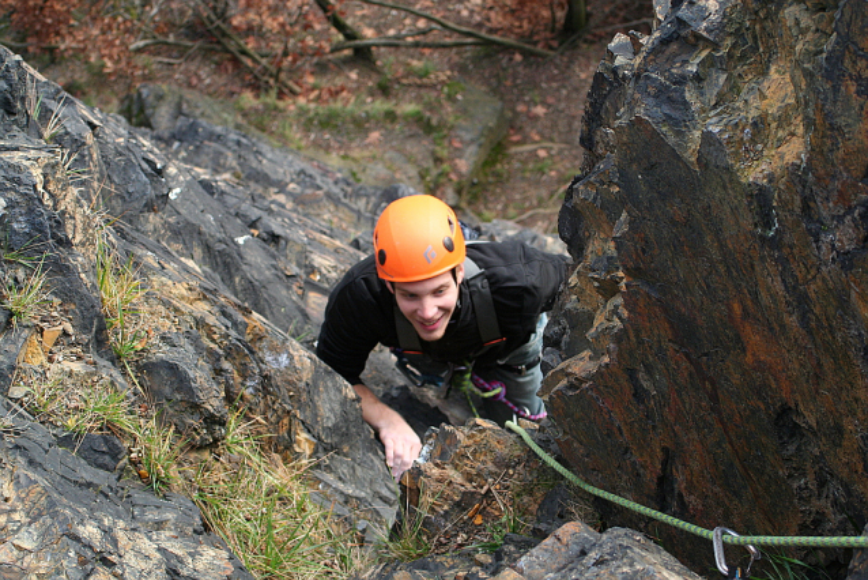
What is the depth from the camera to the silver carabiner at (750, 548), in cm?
218.2
